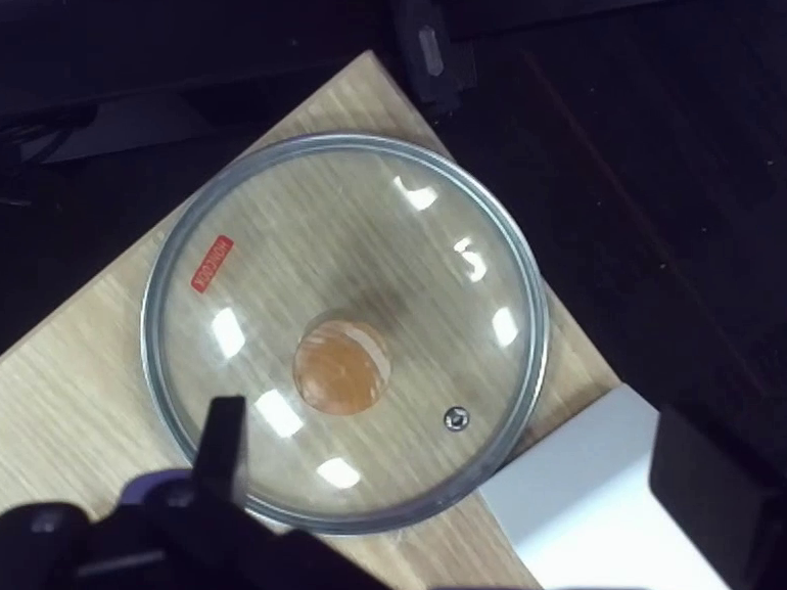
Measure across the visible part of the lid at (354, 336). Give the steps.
Real size ~ 17.8 cm
Endpoints: (190, 204), (504, 458)
Size in the image = sqrt((504 - 190)**2 + (458 - 204)**2) = 404 px
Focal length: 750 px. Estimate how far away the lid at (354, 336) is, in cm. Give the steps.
Depth = focal length * real size / size in the image = 750 * 17.8 / 404 = 33.0 cm
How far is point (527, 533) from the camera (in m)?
0.296
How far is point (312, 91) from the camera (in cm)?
34.1
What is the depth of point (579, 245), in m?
1.180
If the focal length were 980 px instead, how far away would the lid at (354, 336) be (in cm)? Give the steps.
Depth = focal length * real size / size in the image = 980 * 17.8 / 404 = 43.2 cm
